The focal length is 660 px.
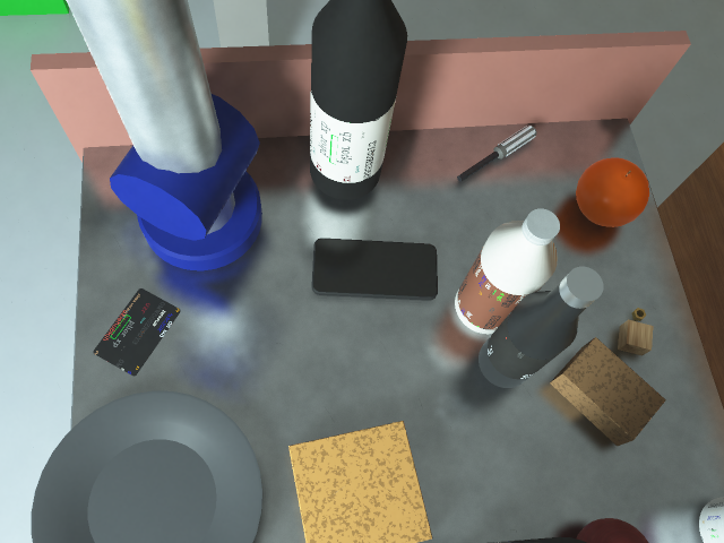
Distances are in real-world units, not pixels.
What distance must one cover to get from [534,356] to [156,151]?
38.9 centimetres

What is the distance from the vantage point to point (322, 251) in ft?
2.514

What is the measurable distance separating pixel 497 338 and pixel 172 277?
36.3cm

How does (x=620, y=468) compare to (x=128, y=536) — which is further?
(x=620, y=468)

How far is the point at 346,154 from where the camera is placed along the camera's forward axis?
2.344ft

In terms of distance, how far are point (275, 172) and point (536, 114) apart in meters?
0.344

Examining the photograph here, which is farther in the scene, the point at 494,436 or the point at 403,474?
the point at 494,436

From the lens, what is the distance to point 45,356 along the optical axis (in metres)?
1.626

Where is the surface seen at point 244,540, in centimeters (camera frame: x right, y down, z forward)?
(-11.1, 25.4, 63.0)

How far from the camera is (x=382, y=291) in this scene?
2.470ft

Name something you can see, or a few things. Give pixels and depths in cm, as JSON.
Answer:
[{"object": "phone", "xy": [375, 269], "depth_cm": 76.3}, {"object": "bottle", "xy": [508, 270], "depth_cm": 61.5}, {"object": "screwdriver", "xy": [502, 149], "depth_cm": 83.2}, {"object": "block", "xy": [635, 337], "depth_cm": 74.0}]

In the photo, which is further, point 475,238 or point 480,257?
point 475,238

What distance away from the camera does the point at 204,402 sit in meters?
0.676

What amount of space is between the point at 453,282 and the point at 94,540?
17.96 inches

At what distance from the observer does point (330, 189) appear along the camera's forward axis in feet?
2.591

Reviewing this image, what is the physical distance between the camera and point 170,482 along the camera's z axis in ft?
2.161

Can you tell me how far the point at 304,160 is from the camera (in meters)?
0.823

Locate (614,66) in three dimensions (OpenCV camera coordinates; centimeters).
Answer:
(29.9, -24.3, 78.3)
